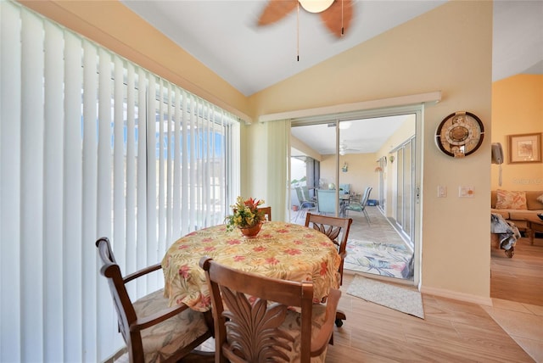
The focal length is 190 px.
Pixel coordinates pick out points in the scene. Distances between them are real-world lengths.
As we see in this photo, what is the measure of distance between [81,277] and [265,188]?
218 centimetres

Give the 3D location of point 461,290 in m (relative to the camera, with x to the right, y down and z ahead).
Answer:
(2.05, 1.18, 2.08)

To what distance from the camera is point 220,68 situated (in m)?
2.35

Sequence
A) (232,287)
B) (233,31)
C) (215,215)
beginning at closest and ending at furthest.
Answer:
(232,287)
(233,31)
(215,215)

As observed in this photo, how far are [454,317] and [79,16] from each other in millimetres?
3731

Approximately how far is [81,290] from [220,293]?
108 centimetres

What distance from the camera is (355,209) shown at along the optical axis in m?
4.63

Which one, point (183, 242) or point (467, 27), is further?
point (467, 27)

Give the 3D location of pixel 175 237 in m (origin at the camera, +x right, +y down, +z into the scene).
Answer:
(-0.93, 0.54, 1.85)

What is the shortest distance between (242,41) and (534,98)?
6728 mm

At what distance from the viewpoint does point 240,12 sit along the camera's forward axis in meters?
1.70

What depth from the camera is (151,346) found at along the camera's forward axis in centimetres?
93

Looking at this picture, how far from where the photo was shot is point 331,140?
3.00 meters

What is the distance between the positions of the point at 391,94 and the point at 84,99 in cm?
290

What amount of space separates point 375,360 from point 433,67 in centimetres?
287

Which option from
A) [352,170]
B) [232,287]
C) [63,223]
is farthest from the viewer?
[352,170]

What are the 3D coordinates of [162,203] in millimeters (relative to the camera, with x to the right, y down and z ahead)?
(-986, 203, 1738)

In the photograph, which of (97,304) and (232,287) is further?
(97,304)

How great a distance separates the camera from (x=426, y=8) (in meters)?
2.14

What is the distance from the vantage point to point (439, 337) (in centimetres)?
157

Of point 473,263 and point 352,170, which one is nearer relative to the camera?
point 473,263

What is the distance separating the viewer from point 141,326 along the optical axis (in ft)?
2.70

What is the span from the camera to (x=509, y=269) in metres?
2.73
